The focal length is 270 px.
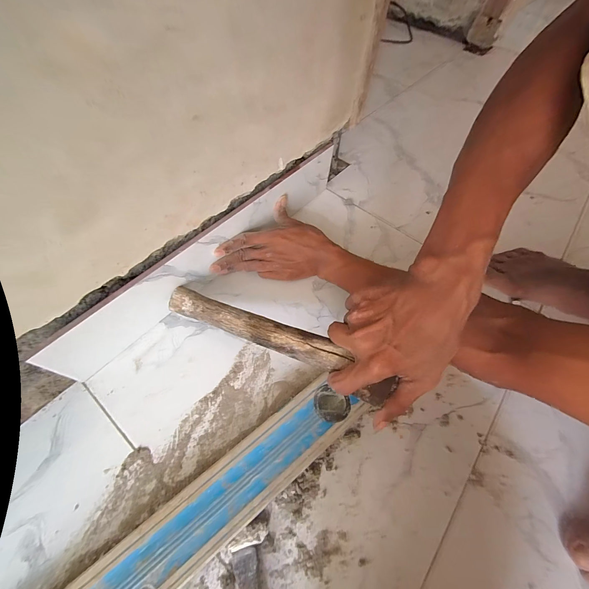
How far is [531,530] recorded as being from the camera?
0.943 feet

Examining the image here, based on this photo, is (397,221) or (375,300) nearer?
(375,300)

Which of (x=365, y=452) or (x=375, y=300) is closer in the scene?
(x=375, y=300)

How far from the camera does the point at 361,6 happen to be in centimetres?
32.7

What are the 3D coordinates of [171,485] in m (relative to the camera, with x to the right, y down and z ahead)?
(-0.130, 0.201, 0.289)

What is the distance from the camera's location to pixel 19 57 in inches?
5.95

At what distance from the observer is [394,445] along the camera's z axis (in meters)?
0.318

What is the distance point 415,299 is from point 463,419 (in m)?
0.215

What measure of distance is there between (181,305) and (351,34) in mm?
398

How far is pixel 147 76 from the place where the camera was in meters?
0.202

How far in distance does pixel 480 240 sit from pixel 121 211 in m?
0.304

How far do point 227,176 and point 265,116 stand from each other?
77 mm

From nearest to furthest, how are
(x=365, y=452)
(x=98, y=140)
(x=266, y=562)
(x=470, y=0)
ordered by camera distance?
1. (x=98, y=140)
2. (x=266, y=562)
3. (x=365, y=452)
4. (x=470, y=0)

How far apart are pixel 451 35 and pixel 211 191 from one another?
1159mm

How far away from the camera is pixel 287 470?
27.3cm

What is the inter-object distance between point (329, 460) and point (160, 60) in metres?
0.398

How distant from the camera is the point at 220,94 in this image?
0.816 ft

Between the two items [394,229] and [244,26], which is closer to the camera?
[244,26]

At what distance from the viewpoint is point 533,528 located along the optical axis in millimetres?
288

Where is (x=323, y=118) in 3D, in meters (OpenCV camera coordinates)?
(0.042, -0.252, 0.393)

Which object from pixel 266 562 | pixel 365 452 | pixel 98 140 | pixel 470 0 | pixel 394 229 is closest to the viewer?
pixel 98 140

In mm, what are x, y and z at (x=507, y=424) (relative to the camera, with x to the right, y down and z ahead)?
(259, 158, 334)

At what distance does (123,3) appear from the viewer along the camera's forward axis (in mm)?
171
